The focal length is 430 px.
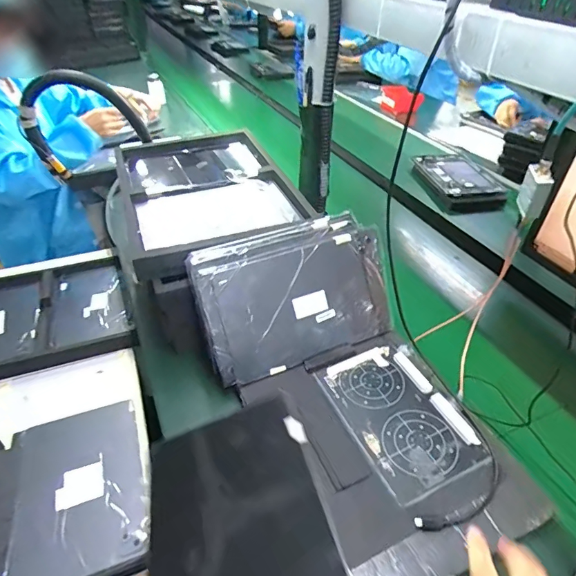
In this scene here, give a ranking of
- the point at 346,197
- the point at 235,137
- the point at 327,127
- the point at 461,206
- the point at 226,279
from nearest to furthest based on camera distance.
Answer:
the point at 226,279 → the point at 327,127 → the point at 346,197 → the point at 235,137 → the point at 461,206

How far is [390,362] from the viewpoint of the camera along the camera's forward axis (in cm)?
62.7

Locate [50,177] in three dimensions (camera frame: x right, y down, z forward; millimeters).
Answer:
(-538, -249, 963)

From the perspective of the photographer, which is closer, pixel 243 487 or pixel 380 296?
pixel 243 487

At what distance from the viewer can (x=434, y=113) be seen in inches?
79.46

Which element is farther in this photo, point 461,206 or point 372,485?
point 461,206

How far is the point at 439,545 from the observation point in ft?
1.454

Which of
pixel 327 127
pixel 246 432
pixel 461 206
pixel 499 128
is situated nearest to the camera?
pixel 246 432

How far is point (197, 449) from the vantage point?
1.492ft

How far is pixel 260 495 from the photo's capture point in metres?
0.392

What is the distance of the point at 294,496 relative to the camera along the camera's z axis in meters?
0.381

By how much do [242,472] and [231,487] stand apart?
1.6cm

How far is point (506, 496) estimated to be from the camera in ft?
1.562

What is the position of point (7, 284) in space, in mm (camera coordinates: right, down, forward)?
(-615, -7, 934)

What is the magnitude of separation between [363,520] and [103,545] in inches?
13.14

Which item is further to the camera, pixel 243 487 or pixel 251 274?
pixel 251 274

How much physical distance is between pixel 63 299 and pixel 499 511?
89.5 centimetres

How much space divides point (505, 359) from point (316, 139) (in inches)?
18.68

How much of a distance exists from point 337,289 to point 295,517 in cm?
33.1

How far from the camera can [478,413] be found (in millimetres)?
593

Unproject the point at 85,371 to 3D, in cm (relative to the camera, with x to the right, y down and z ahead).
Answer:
(-37.8, 15.6, 79.3)

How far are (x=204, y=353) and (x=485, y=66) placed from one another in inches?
19.39

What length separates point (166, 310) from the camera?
0.618m
